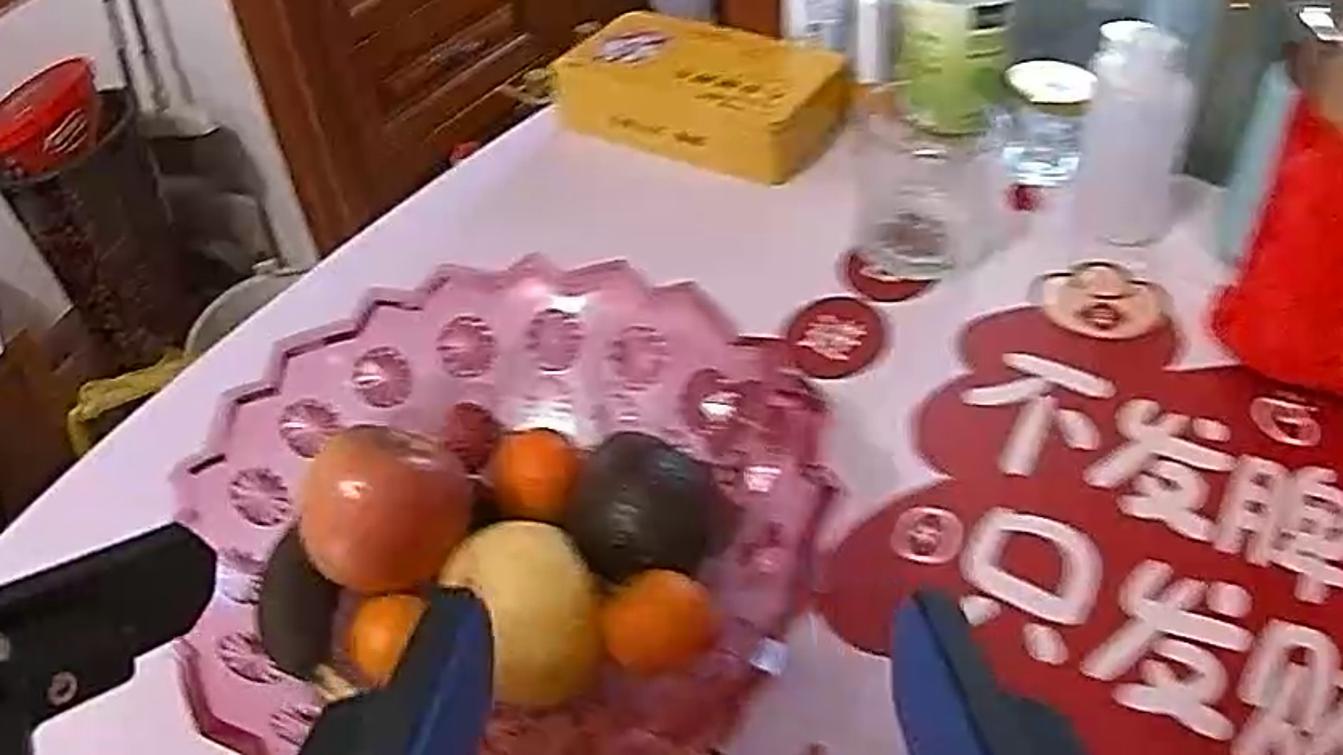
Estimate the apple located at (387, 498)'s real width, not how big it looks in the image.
About 6.3 cm across.

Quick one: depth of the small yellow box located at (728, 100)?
Estimated at 60.6 cm.

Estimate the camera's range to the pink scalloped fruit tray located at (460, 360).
46.3 cm, roughly.

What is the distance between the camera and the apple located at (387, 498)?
35.2 cm.

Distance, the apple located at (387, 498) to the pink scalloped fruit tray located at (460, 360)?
approx 12.2 cm

